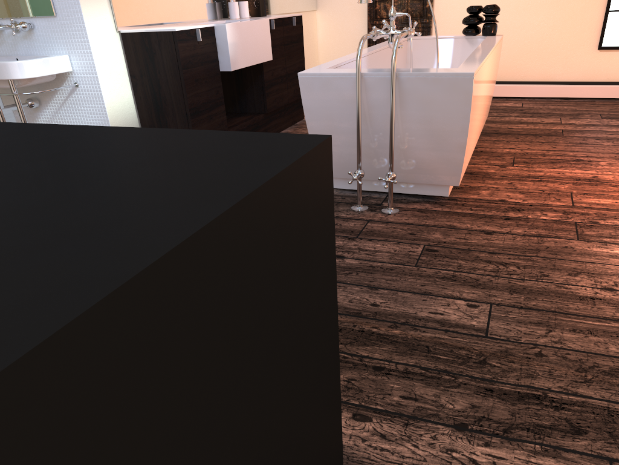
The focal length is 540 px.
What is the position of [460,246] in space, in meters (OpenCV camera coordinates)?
(0.64, -0.03, 2.26)

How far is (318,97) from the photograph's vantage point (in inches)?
101

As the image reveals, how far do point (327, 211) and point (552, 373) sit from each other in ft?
3.25

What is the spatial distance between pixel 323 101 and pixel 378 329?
4.26 ft

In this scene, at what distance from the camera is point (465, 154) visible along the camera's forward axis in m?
2.56

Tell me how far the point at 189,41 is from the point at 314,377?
2625mm

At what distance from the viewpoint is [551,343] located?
5.33 feet

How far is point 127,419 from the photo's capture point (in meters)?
0.46

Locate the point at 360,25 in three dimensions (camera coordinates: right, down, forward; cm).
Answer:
(54, -240, 564)

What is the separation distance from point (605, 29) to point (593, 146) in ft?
6.64

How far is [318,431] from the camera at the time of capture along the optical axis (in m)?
1.02

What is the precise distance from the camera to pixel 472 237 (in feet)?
7.66

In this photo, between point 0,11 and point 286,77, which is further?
point 286,77

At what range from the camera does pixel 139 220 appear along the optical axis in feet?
1.80

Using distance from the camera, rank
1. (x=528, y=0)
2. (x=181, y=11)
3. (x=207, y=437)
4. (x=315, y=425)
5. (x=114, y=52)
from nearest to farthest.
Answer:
(x=207, y=437) → (x=315, y=425) → (x=114, y=52) → (x=181, y=11) → (x=528, y=0)

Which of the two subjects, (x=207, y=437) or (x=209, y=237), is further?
(x=207, y=437)

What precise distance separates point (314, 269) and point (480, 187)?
230 cm

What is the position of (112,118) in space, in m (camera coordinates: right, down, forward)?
(-1.12, -0.77, 3.06)

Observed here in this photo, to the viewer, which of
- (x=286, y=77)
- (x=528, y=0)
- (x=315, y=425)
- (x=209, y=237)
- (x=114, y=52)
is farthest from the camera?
(x=528, y=0)

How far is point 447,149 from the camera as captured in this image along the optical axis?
2536mm

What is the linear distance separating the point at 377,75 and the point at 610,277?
127cm

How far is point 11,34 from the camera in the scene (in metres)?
3.00

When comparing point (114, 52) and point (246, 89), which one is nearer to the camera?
point (114, 52)
